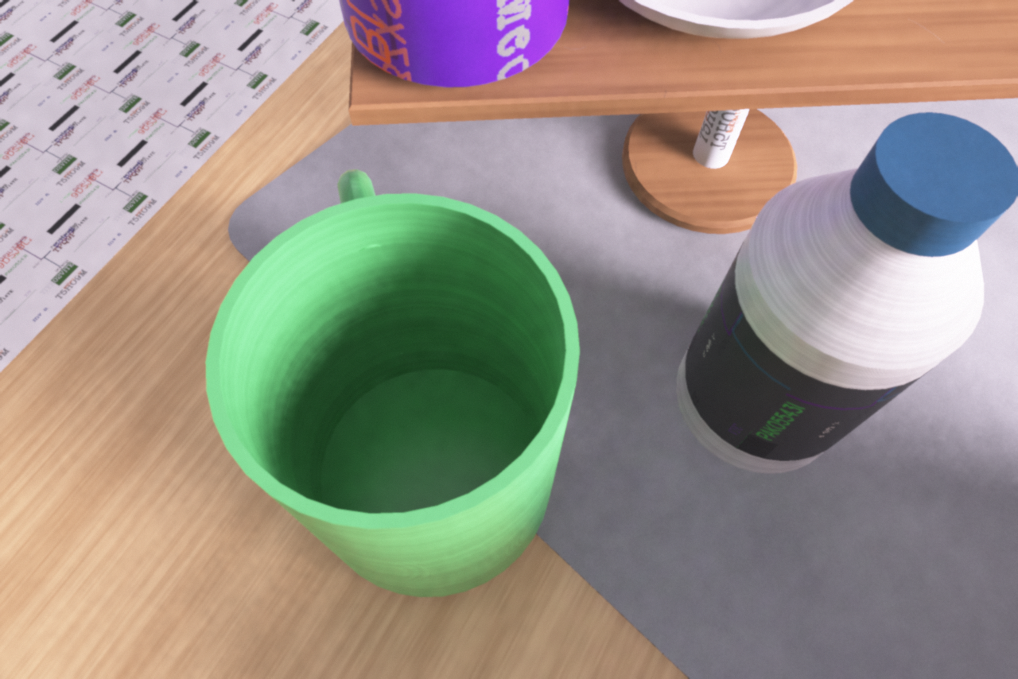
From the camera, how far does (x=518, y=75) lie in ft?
0.686

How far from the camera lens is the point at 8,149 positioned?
121.2 cm

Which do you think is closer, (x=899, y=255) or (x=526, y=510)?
(x=899, y=255)

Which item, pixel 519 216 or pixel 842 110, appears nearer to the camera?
pixel 519 216

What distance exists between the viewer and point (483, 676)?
0.228m

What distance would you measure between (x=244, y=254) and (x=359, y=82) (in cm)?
11.7

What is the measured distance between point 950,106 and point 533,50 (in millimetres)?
243

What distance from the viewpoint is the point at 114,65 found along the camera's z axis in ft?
4.264

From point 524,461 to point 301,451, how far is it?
0.333ft

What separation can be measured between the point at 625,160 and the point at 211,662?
0.802 ft

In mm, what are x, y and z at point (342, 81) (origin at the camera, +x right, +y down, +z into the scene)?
(-79, -122, 342)

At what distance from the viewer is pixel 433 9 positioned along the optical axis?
17.7cm

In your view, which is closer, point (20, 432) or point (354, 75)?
point (354, 75)

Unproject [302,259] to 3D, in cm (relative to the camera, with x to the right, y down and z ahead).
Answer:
(-5.2, -2.0, 18.3)

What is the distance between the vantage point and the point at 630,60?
0.697ft

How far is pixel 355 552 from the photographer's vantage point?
176 millimetres

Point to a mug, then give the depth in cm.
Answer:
(400, 384), 26.6 cm

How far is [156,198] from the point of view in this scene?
116.9cm
